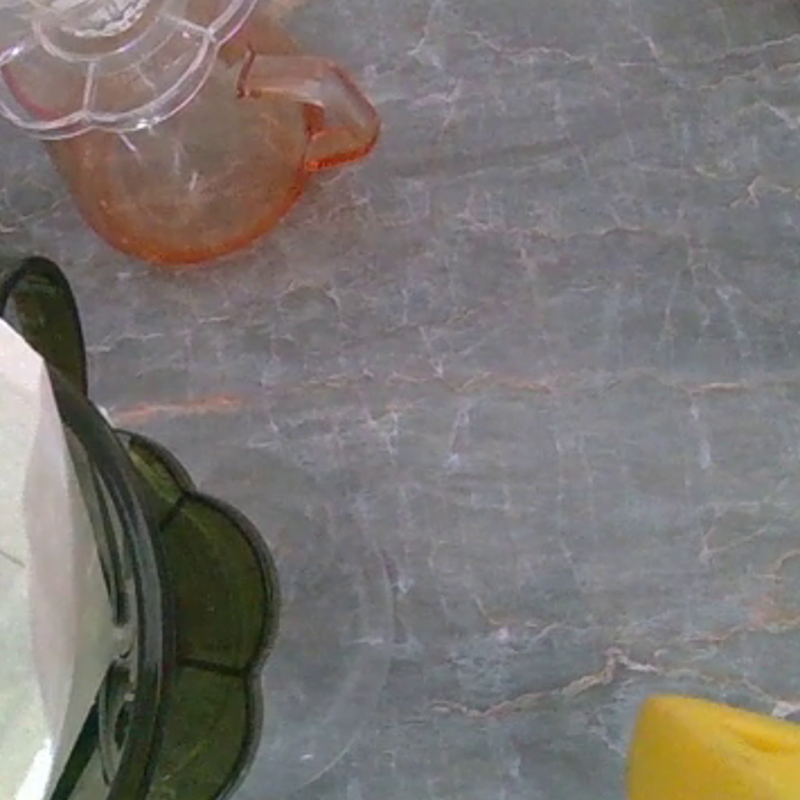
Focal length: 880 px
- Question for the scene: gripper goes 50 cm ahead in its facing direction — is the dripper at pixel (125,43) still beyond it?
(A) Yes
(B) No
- B
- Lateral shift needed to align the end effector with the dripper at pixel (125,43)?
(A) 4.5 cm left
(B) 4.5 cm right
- A
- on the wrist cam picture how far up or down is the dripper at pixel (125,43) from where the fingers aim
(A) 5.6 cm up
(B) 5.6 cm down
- A
